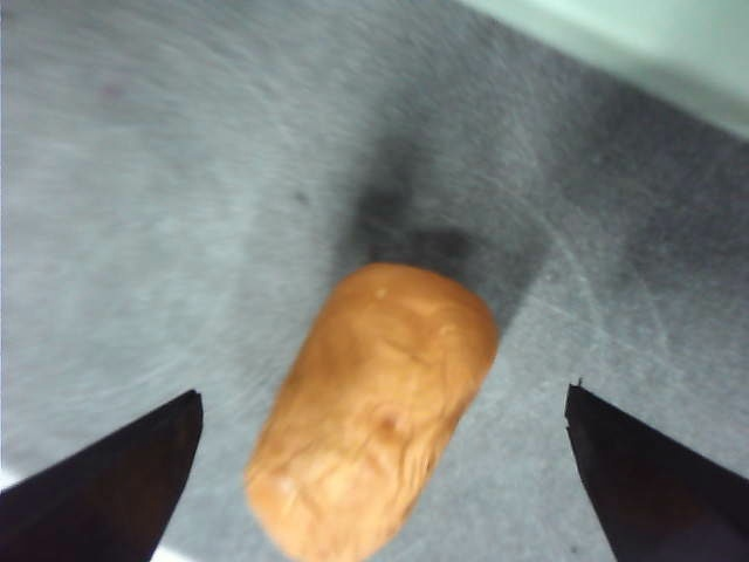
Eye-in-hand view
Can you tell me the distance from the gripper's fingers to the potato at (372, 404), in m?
Approximately 0.004m.
